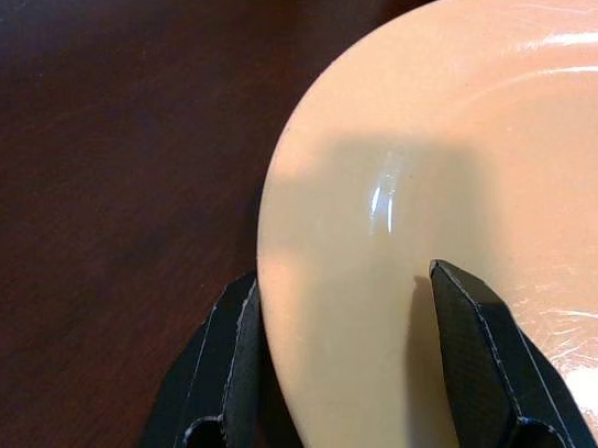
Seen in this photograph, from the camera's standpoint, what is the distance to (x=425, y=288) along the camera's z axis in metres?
0.11

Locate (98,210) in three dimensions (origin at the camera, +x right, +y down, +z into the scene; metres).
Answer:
(-0.061, -0.004, 0.138)

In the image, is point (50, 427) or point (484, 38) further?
point (484, 38)

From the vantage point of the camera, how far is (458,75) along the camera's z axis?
13.9 cm

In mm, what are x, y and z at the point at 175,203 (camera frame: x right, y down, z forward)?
(-38, -6, 140)

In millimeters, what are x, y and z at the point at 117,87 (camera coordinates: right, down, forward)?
(-71, -54, 176)

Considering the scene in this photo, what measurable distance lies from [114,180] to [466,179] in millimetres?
109

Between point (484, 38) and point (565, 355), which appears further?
point (484, 38)

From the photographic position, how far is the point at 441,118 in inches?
5.31

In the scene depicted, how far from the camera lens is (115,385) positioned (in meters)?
0.11

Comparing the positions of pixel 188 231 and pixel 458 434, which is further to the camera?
pixel 188 231

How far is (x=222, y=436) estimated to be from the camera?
0.07 meters

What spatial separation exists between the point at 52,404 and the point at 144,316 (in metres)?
0.03

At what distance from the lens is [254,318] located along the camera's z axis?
9.3cm

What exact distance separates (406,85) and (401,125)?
14 mm

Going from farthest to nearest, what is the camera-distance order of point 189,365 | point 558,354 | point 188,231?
point 188,231 > point 558,354 > point 189,365

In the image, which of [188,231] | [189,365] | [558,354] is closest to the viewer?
[189,365]

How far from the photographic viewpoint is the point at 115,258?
12.7 cm

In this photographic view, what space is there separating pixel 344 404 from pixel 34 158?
0.425ft

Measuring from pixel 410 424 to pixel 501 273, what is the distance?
0.05 metres

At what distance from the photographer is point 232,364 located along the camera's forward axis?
0.249ft

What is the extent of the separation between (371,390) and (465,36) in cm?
11.2

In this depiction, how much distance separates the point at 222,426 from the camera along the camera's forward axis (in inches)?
2.70
